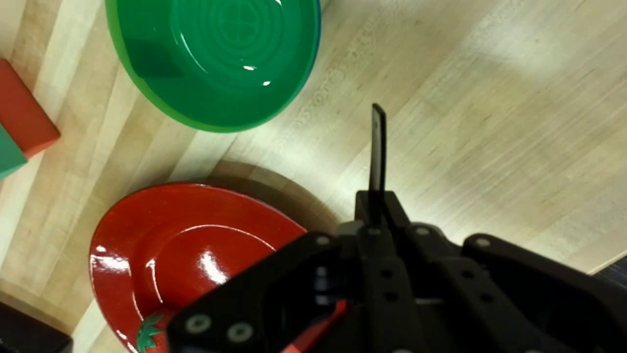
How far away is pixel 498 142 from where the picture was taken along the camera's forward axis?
9.28 inches

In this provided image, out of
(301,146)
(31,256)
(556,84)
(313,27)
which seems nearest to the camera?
(313,27)

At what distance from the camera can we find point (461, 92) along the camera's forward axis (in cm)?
22.9

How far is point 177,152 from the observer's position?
11.56 inches

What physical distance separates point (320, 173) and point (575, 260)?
192 mm

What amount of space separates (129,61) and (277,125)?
102mm

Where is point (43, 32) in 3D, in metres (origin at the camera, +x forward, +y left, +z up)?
(0.273, 0.205, 0.110)

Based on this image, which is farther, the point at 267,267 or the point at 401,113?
the point at 401,113

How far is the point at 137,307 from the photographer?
0.358 meters

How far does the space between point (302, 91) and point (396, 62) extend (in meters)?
0.066

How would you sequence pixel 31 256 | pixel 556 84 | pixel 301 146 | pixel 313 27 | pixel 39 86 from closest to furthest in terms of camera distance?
1. pixel 313 27
2. pixel 556 84
3. pixel 301 146
4. pixel 39 86
5. pixel 31 256

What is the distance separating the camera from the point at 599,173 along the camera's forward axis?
9.04 inches

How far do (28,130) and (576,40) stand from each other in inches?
15.33

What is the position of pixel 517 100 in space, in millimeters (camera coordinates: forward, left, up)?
(224, -127, 48)

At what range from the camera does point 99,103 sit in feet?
0.945

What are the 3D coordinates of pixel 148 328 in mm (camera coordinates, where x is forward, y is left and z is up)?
(339, 156, -143)

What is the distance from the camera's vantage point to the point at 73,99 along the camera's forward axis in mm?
290

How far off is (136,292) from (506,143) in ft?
1.147

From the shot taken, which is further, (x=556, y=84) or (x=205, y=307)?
(x=556, y=84)

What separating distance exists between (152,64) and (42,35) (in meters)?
0.121

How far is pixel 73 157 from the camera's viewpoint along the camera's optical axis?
312 mm

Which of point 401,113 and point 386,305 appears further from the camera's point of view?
point 401,113

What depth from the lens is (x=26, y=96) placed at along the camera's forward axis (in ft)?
0.969
